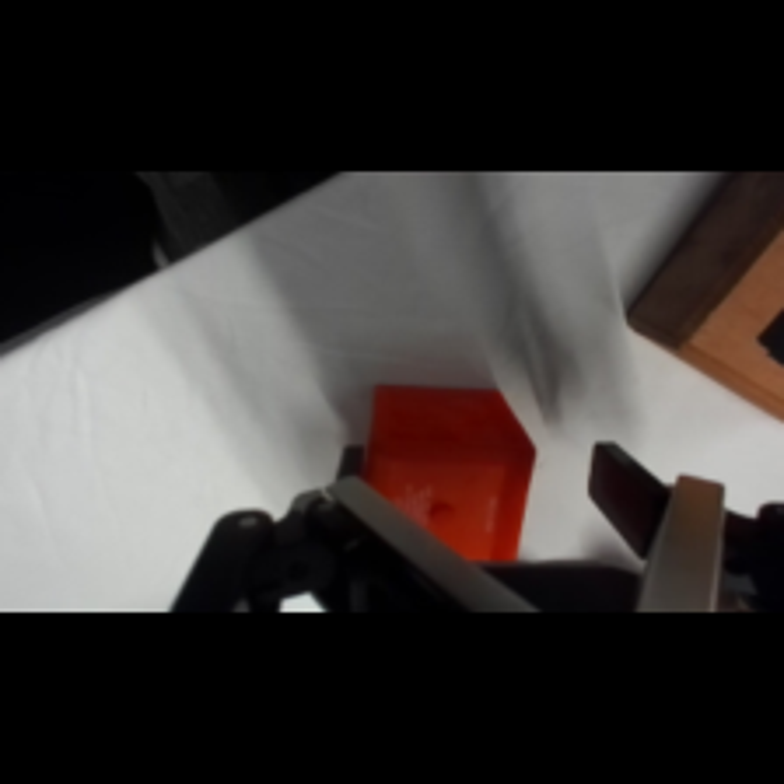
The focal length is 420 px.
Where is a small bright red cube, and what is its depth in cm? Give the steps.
Location: (453, 477)
Edges: (364, 457), (530, 482)
Size in pixels = sqrt((530 - 364)**2 + (482 - 457)**2) = 168 px
Actual size ~ 5.6 cm
Depth = focal length * actual size / size in pixels = 420 * 5.6 / 168 = 14.0 cm
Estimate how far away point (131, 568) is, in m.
0.22
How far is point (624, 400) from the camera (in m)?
0.18
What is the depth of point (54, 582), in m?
0.22
